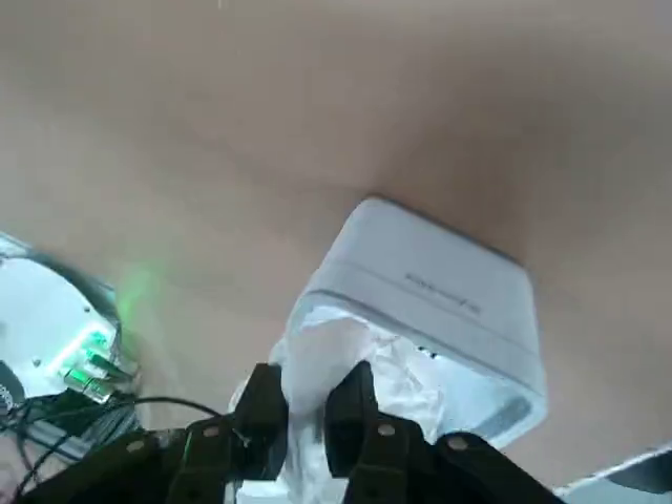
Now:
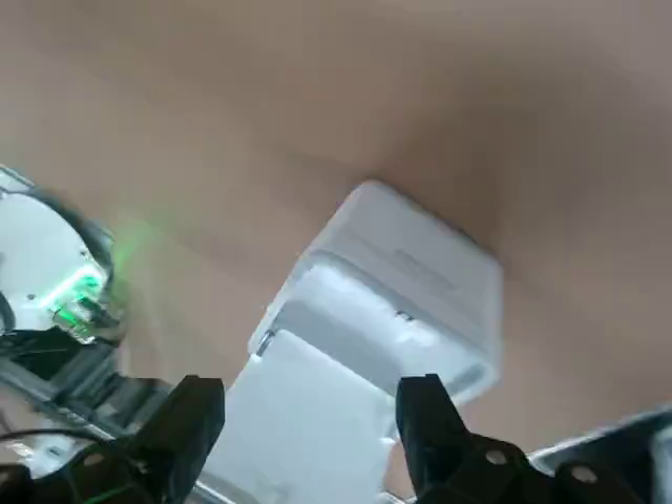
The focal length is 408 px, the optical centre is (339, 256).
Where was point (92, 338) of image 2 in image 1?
[108, 396]
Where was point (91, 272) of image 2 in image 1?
[98, 328]
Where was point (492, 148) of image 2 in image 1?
[501, 145]
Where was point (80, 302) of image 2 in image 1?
[90, 361]
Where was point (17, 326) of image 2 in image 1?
[26, 394]
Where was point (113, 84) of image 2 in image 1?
[89, 134]
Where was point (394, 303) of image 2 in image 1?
[411, 339]
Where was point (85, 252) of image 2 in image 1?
[89, 309]
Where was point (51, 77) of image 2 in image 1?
[29, 135]
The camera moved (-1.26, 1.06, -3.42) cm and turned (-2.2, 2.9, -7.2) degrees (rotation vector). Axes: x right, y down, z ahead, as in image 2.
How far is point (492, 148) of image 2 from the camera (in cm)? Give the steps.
In image 1: (501, 145)
Lens distortion: small
With the camera's turn undone = (501, 145) rotated by (2.2, -2.9, 7.2) degrees = (492, 150)
Disparity in y = 150 − 148 = 2 px, too small to triangulate
Estimated depth ≈ 29.3 cm
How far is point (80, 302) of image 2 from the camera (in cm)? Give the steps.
In image 1: (90, 361)
Lens distortion: small
With the camera's turn undone = (90, 361) rotated by (2.2, -2.9, 7.2) degrees = (52, 314)
Disparity in x = 52 − 80 = -28 px
Pixels from centre = 52 − 339 = -287 px
Depth = (focal length × move right − pixels from centre × move ahead) / disparity = (408 × (-1.26) − (-287) × (-3.42)) / (-28) = (-514.08 − 981.54) / (-28) = -1495.62 / (-28) = 53.4 cm
